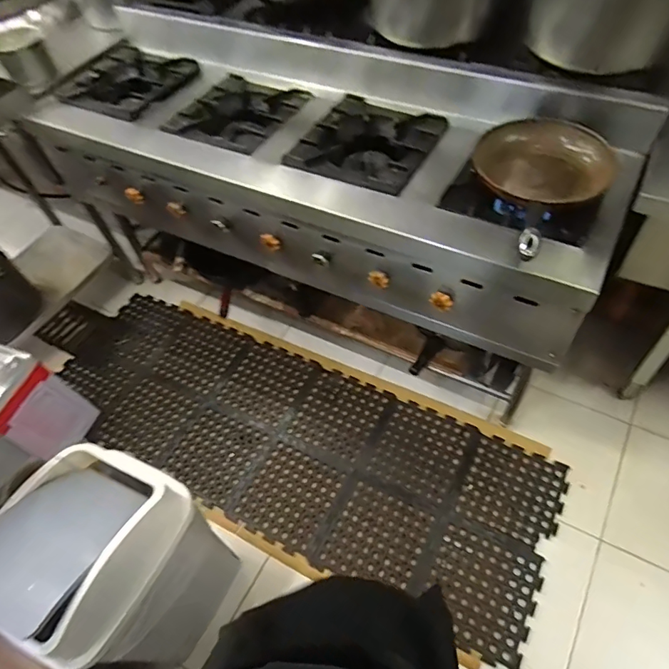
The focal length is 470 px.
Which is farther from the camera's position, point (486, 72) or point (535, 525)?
point (535, 525)

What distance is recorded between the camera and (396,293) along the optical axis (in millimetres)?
1184

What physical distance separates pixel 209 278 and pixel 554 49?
1206 mm

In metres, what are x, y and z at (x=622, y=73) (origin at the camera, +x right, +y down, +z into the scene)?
(0.636, -0.572, 1.057)

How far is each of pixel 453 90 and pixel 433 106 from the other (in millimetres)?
58

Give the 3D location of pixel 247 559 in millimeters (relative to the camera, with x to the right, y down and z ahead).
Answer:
(-245, 636, 1302)

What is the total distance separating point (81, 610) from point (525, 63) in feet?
4.657

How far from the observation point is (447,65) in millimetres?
1202

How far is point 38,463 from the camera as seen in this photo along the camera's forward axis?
34.48 inches

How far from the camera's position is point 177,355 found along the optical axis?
5.833 feet

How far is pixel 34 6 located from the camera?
171.3cm

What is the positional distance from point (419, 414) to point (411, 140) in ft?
2.686

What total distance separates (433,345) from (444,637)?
85.3 cm

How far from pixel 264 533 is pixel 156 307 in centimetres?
102.1

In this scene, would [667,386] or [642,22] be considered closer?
[642,22]

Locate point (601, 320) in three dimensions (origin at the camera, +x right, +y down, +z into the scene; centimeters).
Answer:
(87.5, -4.2, 151.8)

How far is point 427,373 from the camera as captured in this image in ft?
5.260

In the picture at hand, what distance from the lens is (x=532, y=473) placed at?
136.8 cm

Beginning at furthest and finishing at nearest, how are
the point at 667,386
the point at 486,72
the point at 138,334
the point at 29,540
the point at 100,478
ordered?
the point at 138,334 → the point at 667,386 → the point at 486,72 → the point at 100,478 → the point at 29,540

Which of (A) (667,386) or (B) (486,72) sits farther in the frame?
(A) (667,386)

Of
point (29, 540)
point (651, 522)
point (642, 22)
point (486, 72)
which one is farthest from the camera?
point (651, 522)

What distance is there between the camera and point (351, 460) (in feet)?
4.776

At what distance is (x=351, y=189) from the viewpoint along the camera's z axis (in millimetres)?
1230
